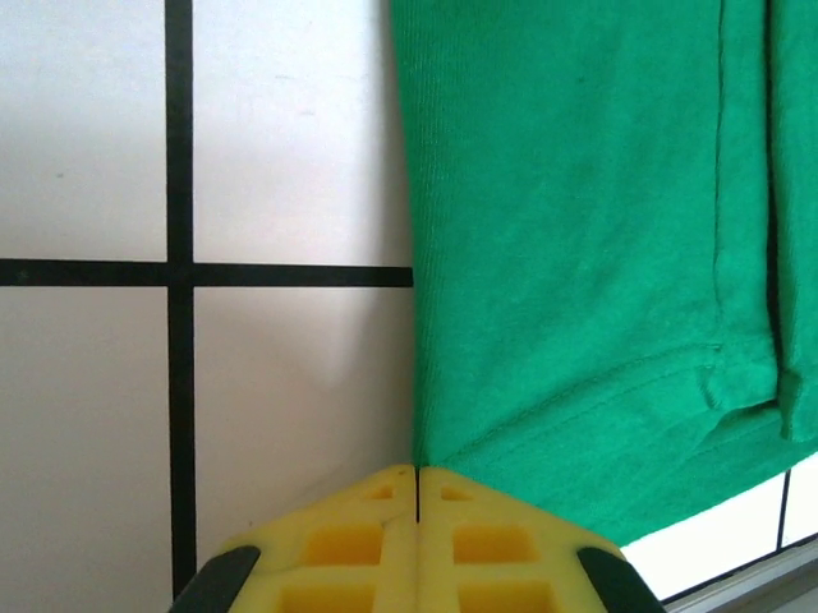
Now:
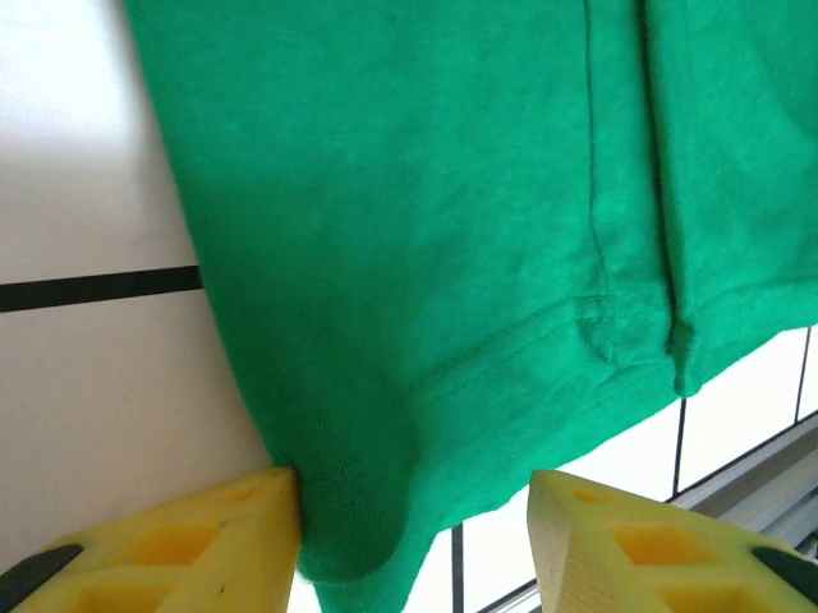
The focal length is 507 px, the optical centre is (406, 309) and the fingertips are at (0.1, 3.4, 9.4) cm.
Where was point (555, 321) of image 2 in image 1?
[679, 363]
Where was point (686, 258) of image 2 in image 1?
[798, 311]
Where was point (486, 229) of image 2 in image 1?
[635, 266]
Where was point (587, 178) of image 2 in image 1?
[712, 234]
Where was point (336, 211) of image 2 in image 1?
[527, 229]
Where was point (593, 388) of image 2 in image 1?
[704, 434]
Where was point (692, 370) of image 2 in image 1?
[799, 417]
